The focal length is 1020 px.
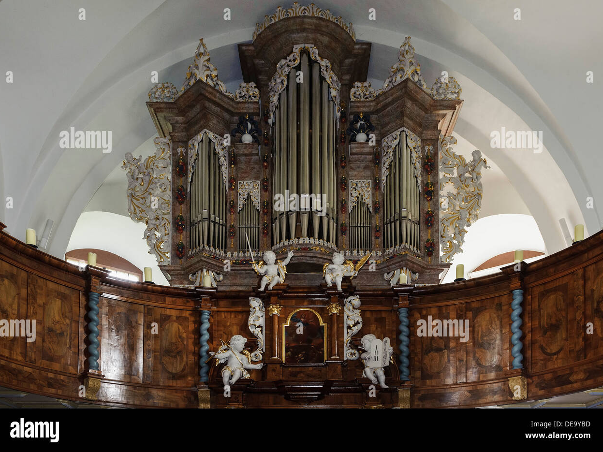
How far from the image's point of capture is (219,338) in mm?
17155

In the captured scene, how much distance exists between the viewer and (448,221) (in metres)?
18.7

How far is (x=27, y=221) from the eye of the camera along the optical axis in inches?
729

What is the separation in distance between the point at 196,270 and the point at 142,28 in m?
4.74

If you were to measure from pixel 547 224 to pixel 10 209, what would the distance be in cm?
1046

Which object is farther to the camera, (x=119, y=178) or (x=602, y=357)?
(x=119, y=178)

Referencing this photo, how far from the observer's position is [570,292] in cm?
1468

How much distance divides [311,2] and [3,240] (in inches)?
333

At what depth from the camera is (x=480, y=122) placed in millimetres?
21192

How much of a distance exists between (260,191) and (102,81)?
374 centimetres

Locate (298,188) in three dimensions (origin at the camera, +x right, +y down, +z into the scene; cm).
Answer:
(-5, -67, 1844)

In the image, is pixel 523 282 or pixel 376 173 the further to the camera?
pixel 376 173

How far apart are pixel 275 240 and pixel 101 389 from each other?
4.15 meters

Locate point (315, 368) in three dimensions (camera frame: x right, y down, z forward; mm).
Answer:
(227, 2312, 16610)

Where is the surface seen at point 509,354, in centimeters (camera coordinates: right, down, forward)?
(319, 196, 1571)

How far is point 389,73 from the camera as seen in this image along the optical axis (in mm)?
20987

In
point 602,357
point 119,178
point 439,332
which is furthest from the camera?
point 119,178

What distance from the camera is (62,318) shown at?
50.6ft

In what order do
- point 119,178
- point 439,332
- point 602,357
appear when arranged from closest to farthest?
point 602,357 < point 439,332 < point 119,178

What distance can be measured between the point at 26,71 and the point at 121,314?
190 inches

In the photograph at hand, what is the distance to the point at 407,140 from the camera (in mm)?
19018

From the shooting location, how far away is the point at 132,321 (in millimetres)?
16591

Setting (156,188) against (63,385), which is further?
(156,188)
